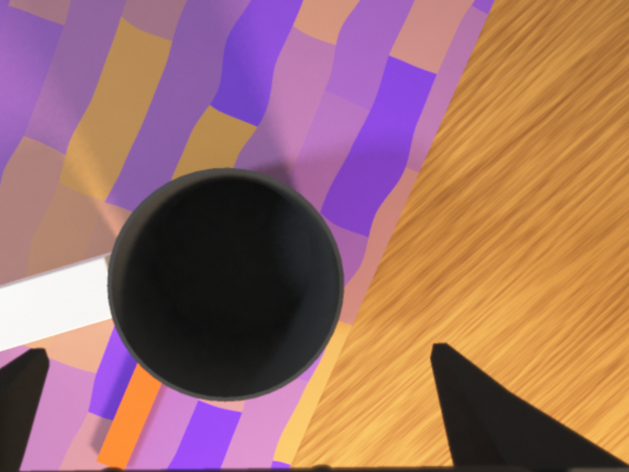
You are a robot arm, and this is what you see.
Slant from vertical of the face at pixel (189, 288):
90°
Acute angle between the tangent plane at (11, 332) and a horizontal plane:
0°
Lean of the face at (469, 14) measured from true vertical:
90°
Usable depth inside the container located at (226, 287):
10cm
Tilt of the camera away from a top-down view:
9°
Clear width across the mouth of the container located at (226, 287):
10cm
